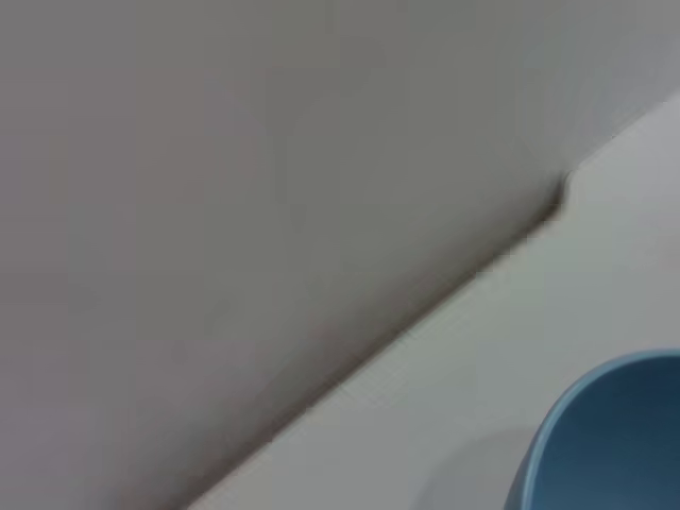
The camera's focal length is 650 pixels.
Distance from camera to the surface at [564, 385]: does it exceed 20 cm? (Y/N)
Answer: Y
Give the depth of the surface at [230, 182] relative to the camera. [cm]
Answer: The depth is 26.2 cm.
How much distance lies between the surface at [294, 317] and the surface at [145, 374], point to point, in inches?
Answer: Around 3.3 in.
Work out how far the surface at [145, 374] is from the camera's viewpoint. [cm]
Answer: The surface at [145, 374] sits about 28.6 cm away.
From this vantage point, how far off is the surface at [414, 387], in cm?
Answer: The depth is 35.2 cm.
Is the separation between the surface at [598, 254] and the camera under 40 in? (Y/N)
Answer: Y
